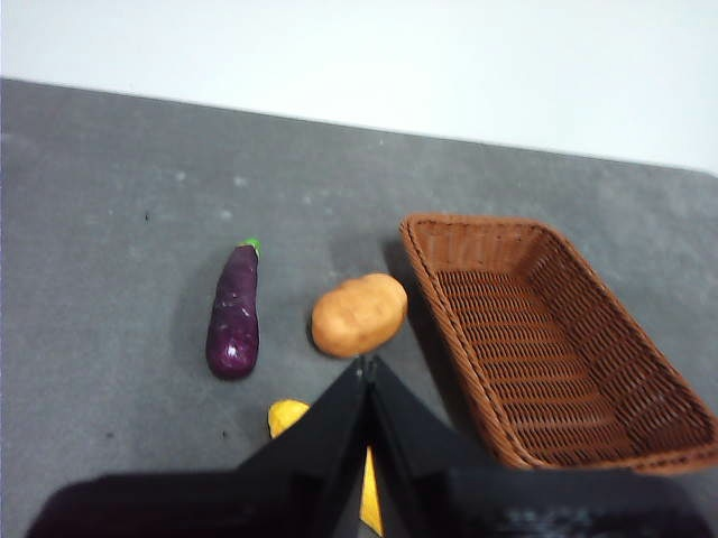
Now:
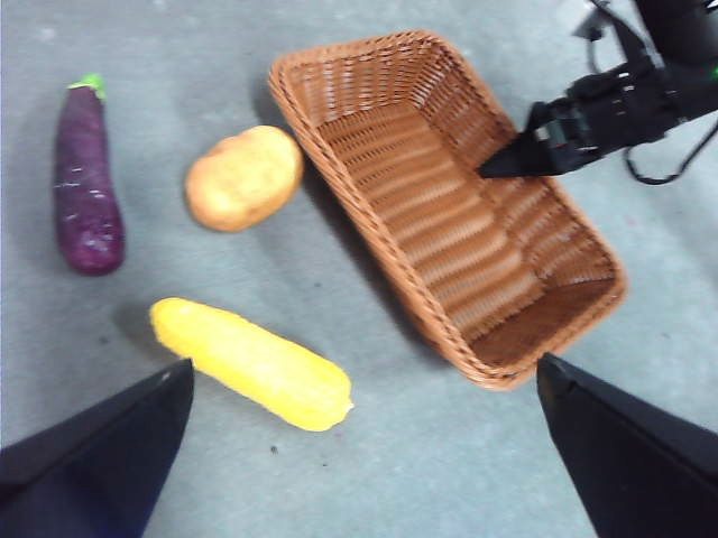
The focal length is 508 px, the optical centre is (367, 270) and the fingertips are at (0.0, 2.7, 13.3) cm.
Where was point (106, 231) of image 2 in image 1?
[246, 340]
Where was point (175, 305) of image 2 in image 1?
[289, 405]
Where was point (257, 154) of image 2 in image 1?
[372, 291]
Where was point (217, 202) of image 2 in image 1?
[334, 326]
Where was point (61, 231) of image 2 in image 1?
[212, 339]
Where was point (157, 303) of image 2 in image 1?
[276, 403]
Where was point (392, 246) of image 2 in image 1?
[476, 364]
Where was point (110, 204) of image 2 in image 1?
[253, 321]
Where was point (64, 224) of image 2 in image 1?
[216, 332]
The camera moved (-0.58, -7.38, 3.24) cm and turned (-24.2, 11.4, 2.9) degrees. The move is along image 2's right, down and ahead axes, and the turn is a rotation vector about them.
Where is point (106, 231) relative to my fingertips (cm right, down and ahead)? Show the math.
Same point in image 1: (246, 340)
Lens distortion: small
Corrected for the turn = (246, 340) rotated by (24.2, -11.4, -2.9) degrees = (124, 127)
Disparity in y = 127 − 231 = -104 px
Pixels from centre = 127 − 270 = -143 px
Depth = (focal length × move down − pixels from centre × move ahead) / disparity = (508 × (-7.38) − (-143) × 3.24) / (-104) = (-3749.04 − (-463.32)) / (-104) = -3285.72 / (-104) = 31.6 cm
Right of the camera = (x − centre x) × depth / focal length = (106 − 367) × 31.6 / 508 = -16.2 cm
Down from the camera = (y − centre y) × depth / focal length = (231 − 270) × 31.6 / 508 = -2.4 cm
Offset = (right, down, depth) − fingertips = (-16.2, -2.4, 31.6) − (0.0, 2.7, 13.3) = (-16.2, -5.1, 18.3) cm
Would closing now pinch that exact spot? no
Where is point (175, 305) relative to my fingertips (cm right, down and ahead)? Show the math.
Same point in image 1: (289, 405)
Lens distortion: small
Corrected for the turn = (289, 405) rotated by (24.2, -11.4, -2.9) degrees = (184, 194)
Disparity in y = 194 − 305 = -111 px
Pixels from centre = 194 − 270 = -76 px
Depth = (focal length × move down − pixels from centre × move ahead) / disparity = (508 × (-7.38) − (-76) × 3.24) / (-111) = (-3749.04 − (-246.24)) / (-111) = -3502.8 / (-111) = 31.6 cm
Right of the camera = (x − centre x) × depth / focal length = (175 − 367) × 31.6 / 508 = -11.9 cm
Down from the camera = (y − centre y) × depth / focal length = (305 − 270) × 31.6 / 508 = 2.2 cm
Offset = (right, down, depth) − fingertips = (-11.9, 2.2, 31.6) − (0.0, 2.7, 13.3) = (-11.9, -0.5, 18.3) cm
Would closing now pinch that exact spot? no
